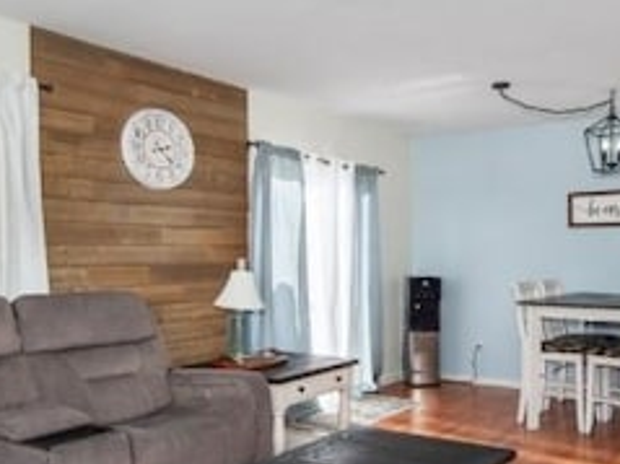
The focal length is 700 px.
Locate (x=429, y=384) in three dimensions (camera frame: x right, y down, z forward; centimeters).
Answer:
(108, 135, 598)

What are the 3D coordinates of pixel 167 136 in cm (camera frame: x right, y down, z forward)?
(-80, -56, 434)

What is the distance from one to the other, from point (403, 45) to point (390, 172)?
2594 mm

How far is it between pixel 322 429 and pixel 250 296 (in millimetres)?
1268

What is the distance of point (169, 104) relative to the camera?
14.3 ft

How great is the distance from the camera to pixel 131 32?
3.76m

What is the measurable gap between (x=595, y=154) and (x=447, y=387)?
2323 millimetres

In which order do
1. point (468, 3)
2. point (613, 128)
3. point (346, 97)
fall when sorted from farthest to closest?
point (346, 97) → point (613, 128) → point (468, 3)

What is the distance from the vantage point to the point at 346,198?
5713 millimetres

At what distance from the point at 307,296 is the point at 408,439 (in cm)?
257

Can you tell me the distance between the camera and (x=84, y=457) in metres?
2.69

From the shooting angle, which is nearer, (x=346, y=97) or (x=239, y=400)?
(x=239, y=400)

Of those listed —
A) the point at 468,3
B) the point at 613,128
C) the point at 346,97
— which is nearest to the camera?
the point at 468,3

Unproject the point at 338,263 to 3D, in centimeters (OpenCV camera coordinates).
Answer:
(27, 26, 563)

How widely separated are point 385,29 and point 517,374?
3.60 metres

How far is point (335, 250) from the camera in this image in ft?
18.4

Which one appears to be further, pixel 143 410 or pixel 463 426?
pixel 463 426

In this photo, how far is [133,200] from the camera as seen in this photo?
413 centimetres

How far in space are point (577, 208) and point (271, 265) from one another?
265 cm

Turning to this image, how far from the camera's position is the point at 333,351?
5.54 meters

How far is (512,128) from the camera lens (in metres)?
5.99

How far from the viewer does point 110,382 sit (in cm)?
338

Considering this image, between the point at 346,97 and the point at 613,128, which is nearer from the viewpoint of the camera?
the point at 613,128
